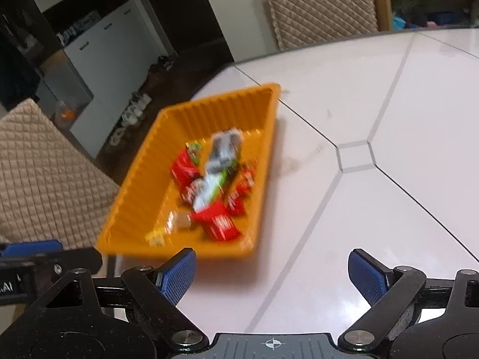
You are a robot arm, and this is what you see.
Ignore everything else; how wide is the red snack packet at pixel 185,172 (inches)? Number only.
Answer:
1.4
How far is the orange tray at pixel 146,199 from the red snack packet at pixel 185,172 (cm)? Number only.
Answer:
7.0
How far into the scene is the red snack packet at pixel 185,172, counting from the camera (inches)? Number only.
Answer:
16.0
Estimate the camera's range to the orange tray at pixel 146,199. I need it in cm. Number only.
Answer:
39.5
